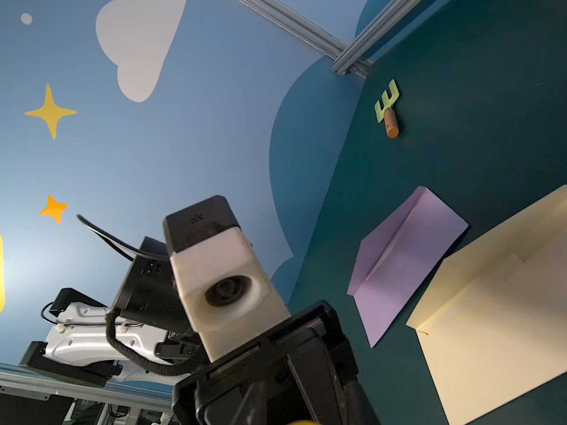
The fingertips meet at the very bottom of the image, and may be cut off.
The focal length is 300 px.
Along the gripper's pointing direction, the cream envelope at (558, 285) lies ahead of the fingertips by 0.15 metres.
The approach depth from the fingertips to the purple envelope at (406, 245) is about 0.34 metres.
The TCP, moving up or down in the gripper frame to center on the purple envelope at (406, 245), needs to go 0.13 metres down.
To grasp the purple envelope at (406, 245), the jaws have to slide right.
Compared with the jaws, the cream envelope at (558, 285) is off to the right.
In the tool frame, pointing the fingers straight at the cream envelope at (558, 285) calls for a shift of 0.22 metres right and 0.06 metres down.
